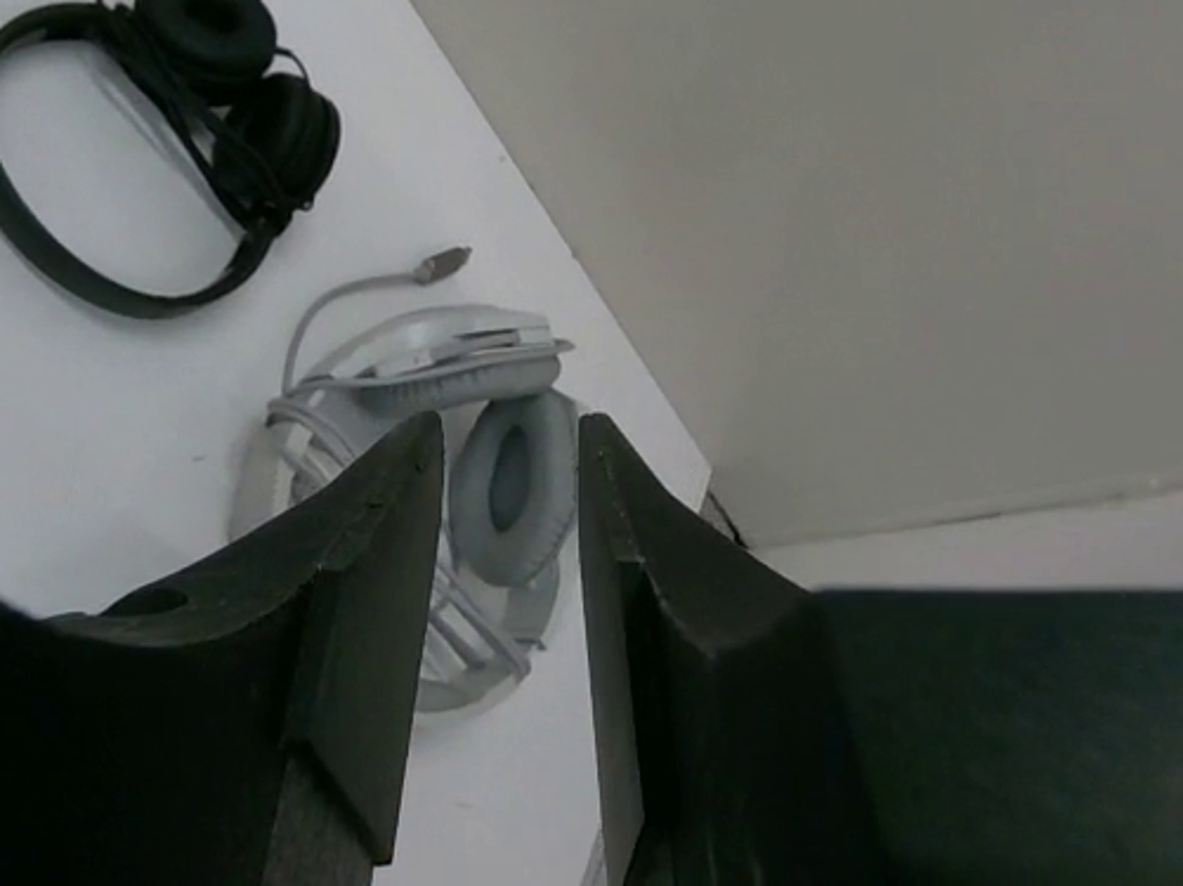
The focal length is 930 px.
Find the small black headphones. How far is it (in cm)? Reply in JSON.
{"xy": [199, 46], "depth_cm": 43.4}
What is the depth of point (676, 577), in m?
0.08
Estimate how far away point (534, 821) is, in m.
0.53
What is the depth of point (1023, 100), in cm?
53.2
